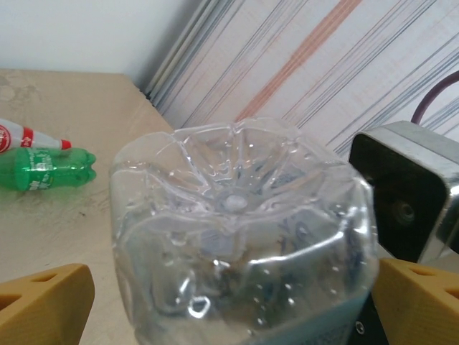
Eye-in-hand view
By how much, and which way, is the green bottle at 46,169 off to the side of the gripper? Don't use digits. Left by twenty-five centimetres
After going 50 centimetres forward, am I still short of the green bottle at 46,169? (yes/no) No
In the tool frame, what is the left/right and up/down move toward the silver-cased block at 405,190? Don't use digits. Right by seven centimetres / up by two centimetres
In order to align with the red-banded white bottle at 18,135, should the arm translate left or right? Left
